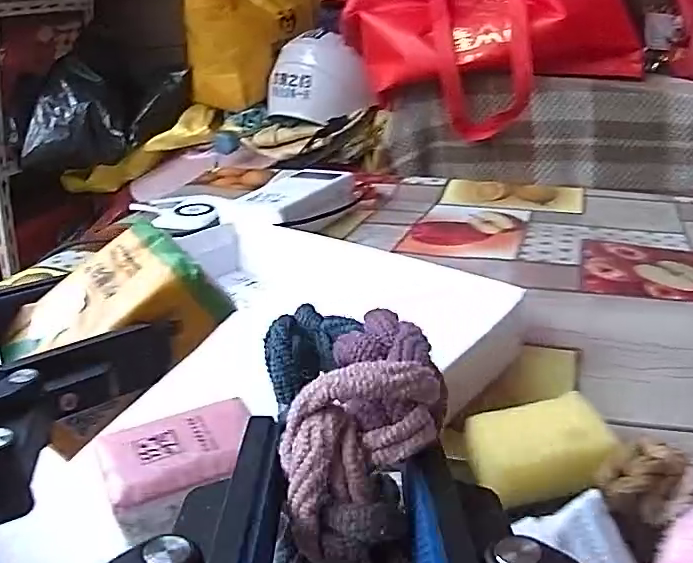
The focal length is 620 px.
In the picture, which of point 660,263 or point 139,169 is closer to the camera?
point 660,263

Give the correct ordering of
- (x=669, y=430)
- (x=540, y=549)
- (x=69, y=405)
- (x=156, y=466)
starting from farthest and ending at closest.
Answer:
(x=669, y=430), (x=156, y=466), (x=69, y=405), (x=540, y=549)

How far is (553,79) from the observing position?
73.1cm

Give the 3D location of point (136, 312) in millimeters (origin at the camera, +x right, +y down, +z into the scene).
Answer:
(-59, 9, 168)

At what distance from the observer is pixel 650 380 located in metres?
0.31

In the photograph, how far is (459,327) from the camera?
357 millimetres

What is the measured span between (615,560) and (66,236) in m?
1.25

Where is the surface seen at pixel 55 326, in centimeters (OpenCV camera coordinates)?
(-8.9, 1.4, 17.5)

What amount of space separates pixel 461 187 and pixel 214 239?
0.33 m

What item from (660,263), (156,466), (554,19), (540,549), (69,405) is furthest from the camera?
(554,19)

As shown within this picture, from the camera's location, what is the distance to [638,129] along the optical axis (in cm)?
70.6

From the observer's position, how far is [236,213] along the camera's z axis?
1.737 feet

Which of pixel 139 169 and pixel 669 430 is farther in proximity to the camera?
pixel 139 169

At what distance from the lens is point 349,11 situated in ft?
2.71

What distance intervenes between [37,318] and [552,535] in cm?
18.0

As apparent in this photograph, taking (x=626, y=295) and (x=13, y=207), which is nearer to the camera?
(x=626, y=295)

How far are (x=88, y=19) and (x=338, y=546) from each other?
4.412ft

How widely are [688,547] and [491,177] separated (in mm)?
697

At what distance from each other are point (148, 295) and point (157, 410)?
15.5 cm

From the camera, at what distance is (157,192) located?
1025 mm

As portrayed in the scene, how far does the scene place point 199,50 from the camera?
0.98 meters

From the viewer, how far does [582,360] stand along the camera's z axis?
1.109 feet

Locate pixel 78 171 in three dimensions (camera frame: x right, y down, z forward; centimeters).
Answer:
(-54.7, -22.4, 116.7)
